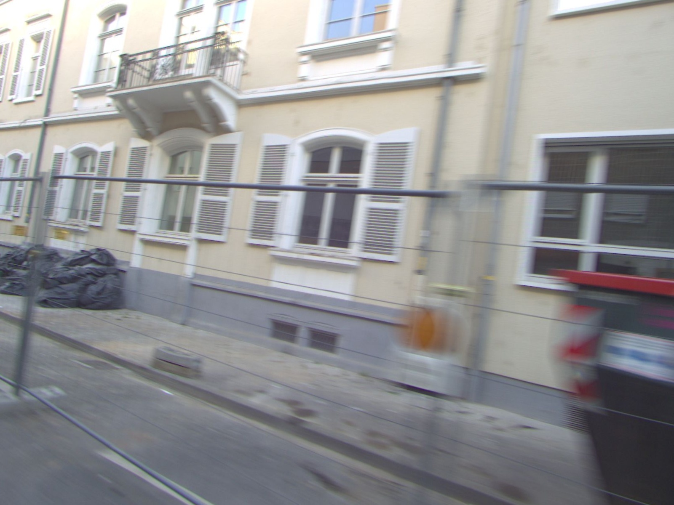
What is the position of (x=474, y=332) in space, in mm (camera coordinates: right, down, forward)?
(2041, 1148, 6252)

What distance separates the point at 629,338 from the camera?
2.49 meters

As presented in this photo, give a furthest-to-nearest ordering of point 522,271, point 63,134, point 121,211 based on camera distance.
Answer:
point 63,134, point 121,211, point 522,271

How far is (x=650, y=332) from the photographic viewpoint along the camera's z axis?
2.38 meters

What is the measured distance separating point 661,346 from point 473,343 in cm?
397

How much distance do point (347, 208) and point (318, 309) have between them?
7.67 meters

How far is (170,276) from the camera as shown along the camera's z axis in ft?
30.4

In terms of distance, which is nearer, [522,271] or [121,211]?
[522,271]

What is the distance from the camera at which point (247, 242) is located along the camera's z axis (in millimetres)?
8260

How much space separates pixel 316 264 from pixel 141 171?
5543mm

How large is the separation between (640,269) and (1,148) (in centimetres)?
2001

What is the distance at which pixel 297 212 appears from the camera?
813 centimetres

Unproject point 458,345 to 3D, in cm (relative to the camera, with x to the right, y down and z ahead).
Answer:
(184, 136, 635)

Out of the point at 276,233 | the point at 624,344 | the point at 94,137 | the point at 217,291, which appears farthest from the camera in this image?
the point at 94,137

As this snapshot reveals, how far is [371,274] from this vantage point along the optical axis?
706 cm

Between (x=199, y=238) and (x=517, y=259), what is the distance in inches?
245

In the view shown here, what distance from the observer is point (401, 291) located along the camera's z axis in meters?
6.78

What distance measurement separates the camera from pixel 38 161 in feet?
41.4

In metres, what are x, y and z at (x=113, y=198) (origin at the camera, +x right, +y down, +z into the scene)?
(-5.84, -1.37, 10.63)

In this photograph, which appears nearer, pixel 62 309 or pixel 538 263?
pixel 62 309

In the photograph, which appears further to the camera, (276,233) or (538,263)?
(538,263)

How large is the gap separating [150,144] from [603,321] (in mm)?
10095

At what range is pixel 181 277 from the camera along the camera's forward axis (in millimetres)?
9143
